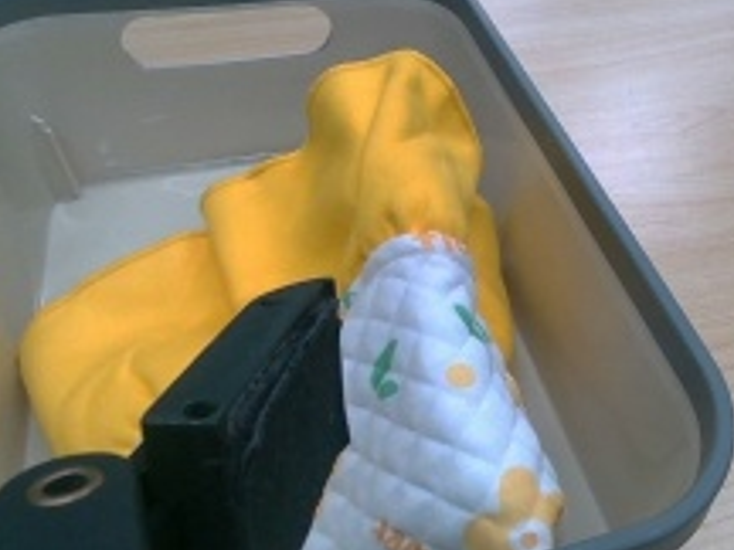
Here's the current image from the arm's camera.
**Estimate the distance between the camera and the yellow cloth at (290, 218). Answer in a sentence.**
Seen from the camera, the yellow cloth at (290, 218) lies at a depth of 25cm.

**Depth of point (558, 103) from the viewer? Answer in a sentence.**
From the lens, point (558, 103) is about 40cm away.

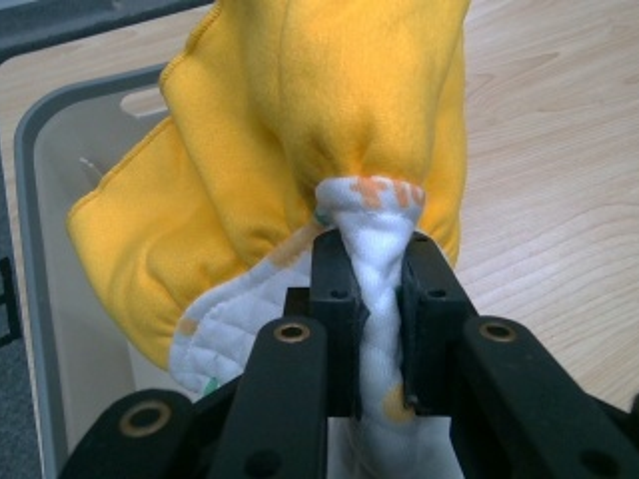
**Estimate the distance between the camera and the bin at (30, 180). Answer in a sentence.**
Seen from the camera, the bin at (30, 180) lies at a depth of 24cm.

**Depth of point (86, 228) from the viewer? Answer in a sentence.**
From the lens, point (86, 228) is about 17cm away.

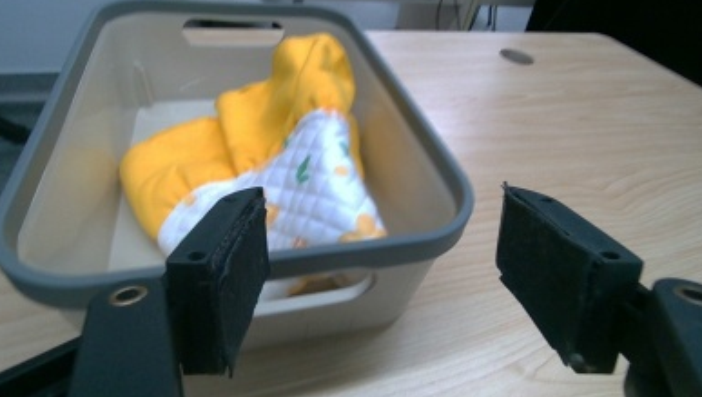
**Estimate the distance between the camera and the bin at (48, 274). Answer in a sentence.**
Seen from the camera, the bin at (48, 274) lies at a depth of 14cm.

**Depth of point (4, 48) from the viewer? Answer in a sentence.**
From the lens, point (4, 48) is about 121cm away.

